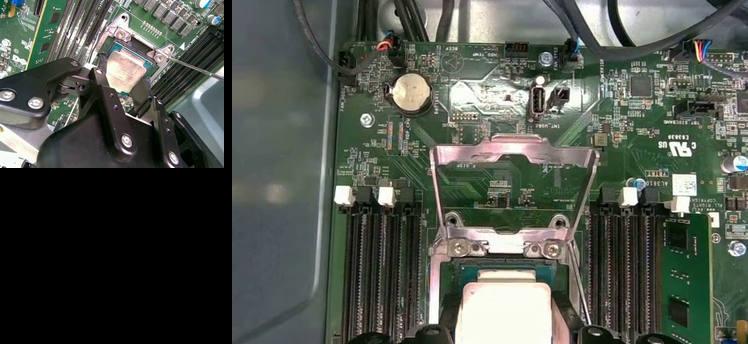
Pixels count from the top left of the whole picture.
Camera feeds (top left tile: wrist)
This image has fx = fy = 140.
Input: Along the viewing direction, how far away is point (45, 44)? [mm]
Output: 125 mm.
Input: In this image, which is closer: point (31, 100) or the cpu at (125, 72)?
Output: Point (31, 100).
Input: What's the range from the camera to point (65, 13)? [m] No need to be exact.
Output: 0.12 m.
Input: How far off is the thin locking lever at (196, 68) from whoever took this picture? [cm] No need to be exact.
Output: 11 cm.
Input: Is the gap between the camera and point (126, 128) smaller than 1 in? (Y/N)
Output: N.
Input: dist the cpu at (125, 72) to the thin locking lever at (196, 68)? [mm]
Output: 64 mm.
